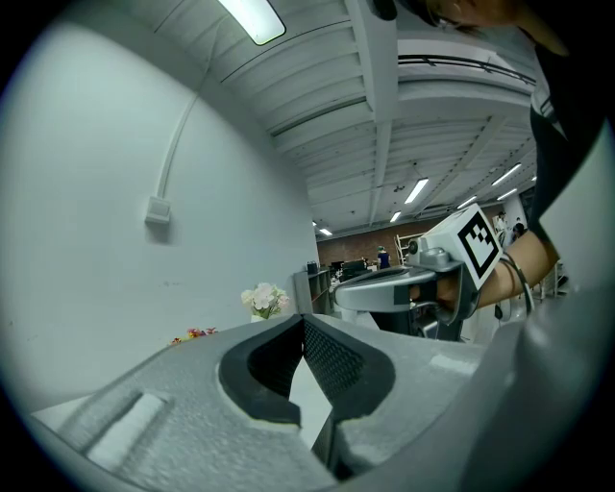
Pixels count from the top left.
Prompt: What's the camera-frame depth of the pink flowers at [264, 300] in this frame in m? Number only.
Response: 0.389

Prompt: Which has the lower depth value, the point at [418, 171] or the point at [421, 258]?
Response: point at [421, 258]

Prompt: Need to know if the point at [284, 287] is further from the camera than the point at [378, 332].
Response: yes

